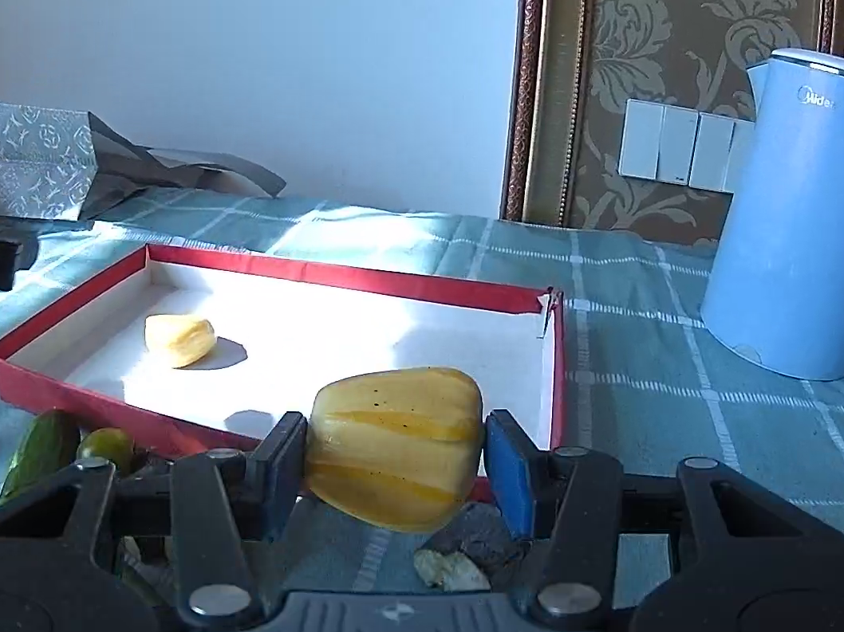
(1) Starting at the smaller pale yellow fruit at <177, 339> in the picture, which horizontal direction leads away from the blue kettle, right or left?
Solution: left
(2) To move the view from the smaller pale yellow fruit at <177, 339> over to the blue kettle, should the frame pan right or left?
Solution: right
